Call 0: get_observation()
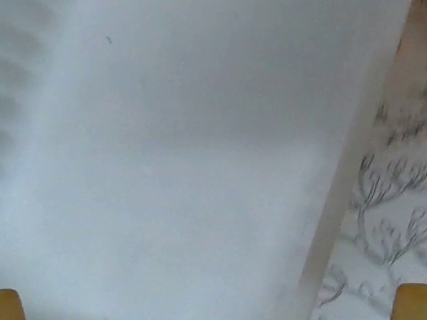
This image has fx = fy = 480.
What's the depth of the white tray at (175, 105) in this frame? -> 21.3 centimetres
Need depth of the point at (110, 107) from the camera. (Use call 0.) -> 22.1 centimetres
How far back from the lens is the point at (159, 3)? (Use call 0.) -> 21.7 centimetres
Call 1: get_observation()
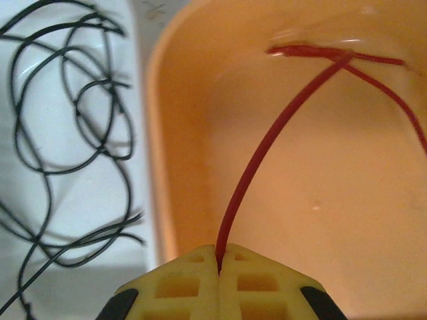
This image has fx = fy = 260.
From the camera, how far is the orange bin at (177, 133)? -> 15.0 centimetres
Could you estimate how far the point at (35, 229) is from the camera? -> 21.3 centimetres
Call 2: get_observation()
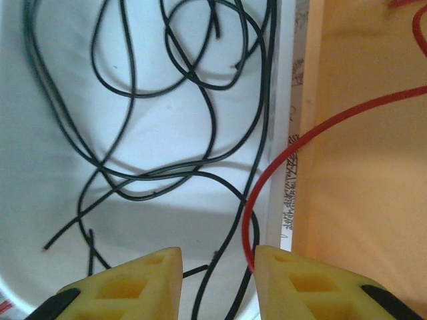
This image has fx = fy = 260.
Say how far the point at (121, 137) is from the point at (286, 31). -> 13.7 centimetres
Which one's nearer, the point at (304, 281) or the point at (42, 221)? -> the point at (304, 281)
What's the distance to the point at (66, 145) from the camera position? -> 19.4 centimetres
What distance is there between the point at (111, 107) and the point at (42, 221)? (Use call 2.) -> 9.3 centimetres
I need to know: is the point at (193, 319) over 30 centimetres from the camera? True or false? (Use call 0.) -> false
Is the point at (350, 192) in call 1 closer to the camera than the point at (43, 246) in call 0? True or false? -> true
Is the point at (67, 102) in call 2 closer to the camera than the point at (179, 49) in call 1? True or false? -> false
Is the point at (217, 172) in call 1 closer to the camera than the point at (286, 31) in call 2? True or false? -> false
